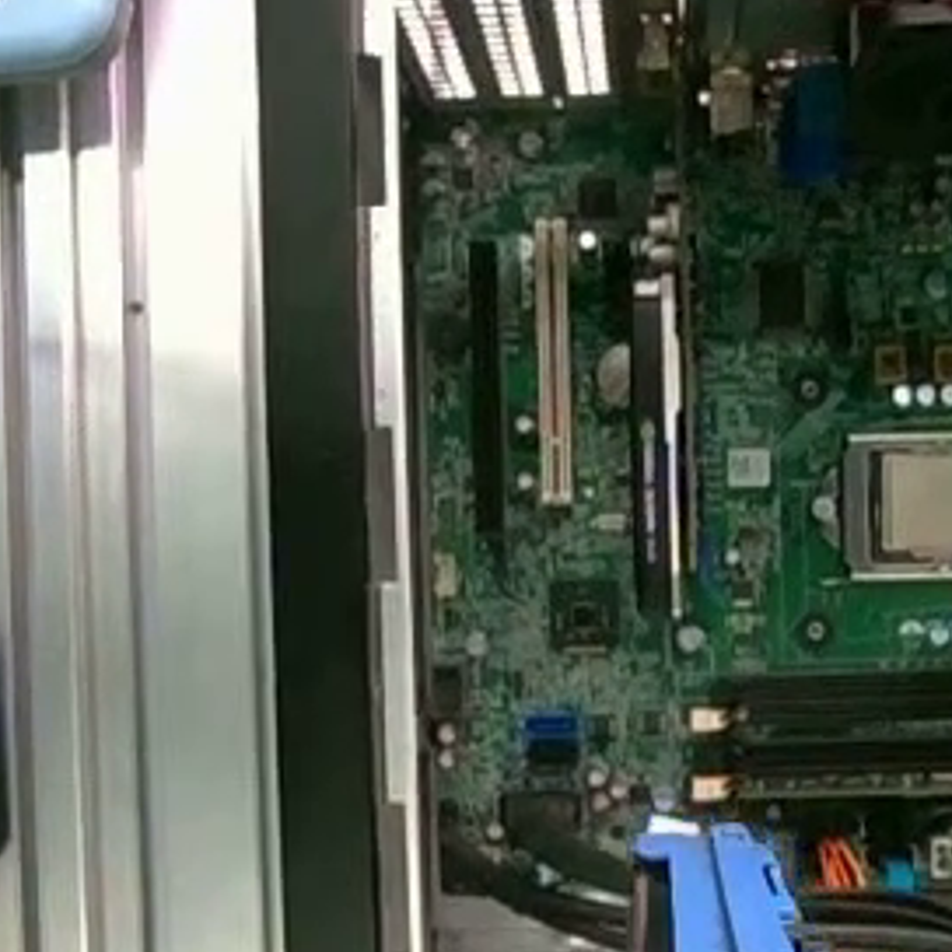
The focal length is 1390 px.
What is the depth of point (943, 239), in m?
0.427
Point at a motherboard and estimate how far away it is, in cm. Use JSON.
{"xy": [820, 477], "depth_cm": 42.8}
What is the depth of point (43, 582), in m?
0.446
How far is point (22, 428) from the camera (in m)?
0.446
